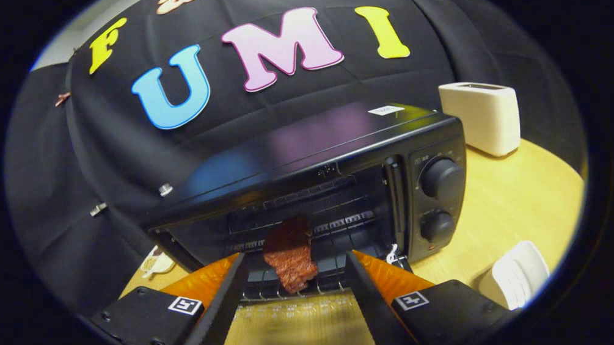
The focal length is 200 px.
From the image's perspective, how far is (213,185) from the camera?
16.8 cm

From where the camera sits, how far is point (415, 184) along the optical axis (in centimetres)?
13.9

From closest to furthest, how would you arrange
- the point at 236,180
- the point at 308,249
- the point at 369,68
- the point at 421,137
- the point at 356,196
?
1. the point at 421,137
2. the point at 236,180
3. the point at 308,249
4. the point at 356,196
5. the point at 369,68

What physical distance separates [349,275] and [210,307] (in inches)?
3.87

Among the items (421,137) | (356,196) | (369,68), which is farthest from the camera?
(369,68)

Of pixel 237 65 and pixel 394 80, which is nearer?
pixel 237 65

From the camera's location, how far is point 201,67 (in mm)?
524

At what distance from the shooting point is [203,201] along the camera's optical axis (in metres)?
0.14

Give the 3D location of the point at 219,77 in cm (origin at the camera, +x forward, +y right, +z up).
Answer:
(55.0, -28.6, 36.5)

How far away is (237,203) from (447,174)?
157 mm

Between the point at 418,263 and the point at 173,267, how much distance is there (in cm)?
48.8

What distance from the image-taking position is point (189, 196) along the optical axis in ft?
0.54

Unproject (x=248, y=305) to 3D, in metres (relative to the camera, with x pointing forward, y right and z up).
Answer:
(0.219, -0.080, -0.222)

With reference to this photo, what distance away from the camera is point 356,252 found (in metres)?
0.14

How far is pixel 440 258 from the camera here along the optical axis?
18.9 centimetres

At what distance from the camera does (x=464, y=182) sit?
5.04 inches

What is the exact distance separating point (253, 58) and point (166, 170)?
0.55 meters

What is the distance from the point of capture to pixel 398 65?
602mm

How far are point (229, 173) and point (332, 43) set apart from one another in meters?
0.66

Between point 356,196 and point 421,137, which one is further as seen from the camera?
point 356,196

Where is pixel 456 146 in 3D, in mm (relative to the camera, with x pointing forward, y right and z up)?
(123, 118, 24)

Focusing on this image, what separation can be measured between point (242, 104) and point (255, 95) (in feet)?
0.18
